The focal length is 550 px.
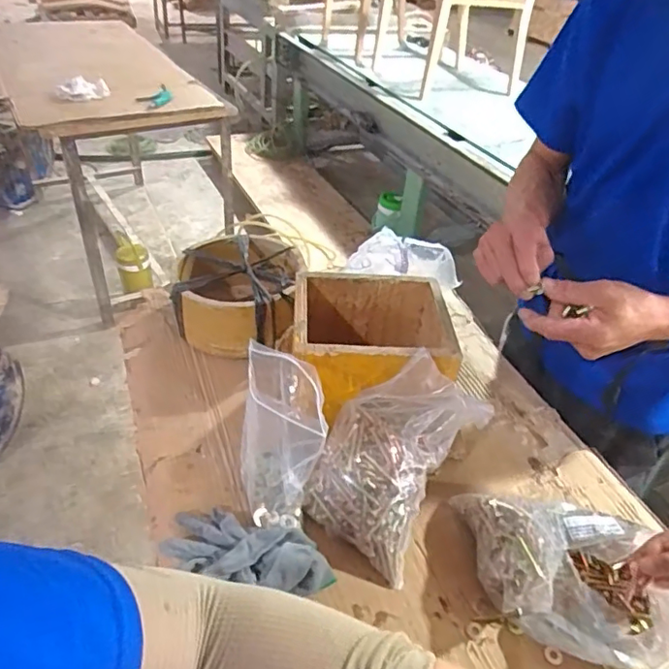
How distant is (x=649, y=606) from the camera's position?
2.028 ft

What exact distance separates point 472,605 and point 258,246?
683 mm

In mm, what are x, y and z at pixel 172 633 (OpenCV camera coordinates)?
(-79, 146, 270)

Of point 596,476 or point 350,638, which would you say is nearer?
point 350,638

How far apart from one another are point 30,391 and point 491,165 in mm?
1927

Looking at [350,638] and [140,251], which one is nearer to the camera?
[350,638]

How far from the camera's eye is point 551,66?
824 millimetres

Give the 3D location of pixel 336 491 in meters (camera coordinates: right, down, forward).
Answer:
(0.003, 0.184, 0.652)

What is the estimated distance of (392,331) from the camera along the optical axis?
874 mm

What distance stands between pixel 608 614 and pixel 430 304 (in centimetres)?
44.8

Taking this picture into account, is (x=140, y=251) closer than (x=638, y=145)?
No

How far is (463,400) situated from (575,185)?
0.366m

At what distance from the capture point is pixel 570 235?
0.810 metres

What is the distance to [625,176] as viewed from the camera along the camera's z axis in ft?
2.345

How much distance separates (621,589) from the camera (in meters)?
0.636

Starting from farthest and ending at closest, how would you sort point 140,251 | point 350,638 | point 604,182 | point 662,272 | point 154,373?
1. point 140,251
2. point 154,373
3. point 604,182
4. point 662,272
5. point 350,638

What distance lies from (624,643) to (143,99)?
1.938 meters

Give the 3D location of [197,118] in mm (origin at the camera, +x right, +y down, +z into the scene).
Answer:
(-474, -745, 1912)

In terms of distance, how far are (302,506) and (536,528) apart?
0.272 metres

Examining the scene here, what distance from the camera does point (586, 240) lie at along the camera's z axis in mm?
775

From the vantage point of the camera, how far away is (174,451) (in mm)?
756

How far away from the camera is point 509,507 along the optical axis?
0.648 m

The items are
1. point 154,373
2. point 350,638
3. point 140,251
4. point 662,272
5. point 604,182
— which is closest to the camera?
point 350,638
